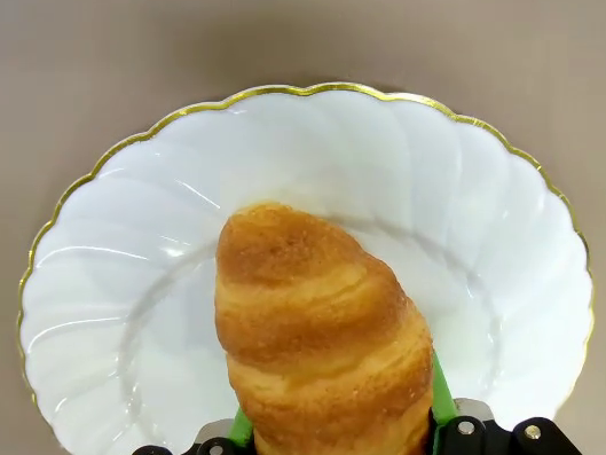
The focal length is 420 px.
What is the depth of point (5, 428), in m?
0.165
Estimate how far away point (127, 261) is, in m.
0.116
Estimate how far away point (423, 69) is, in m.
0.107
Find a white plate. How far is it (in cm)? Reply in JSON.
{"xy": [152, 249], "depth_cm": 11.5}
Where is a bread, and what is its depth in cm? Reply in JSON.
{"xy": [323, 357], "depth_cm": 9.8}
